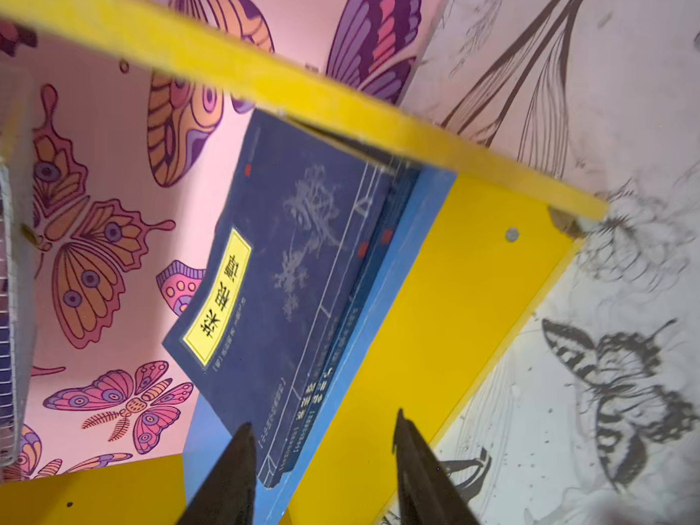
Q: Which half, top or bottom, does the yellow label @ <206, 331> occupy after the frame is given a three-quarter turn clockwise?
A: Bottom.
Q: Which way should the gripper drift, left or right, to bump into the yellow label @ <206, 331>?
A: Left.
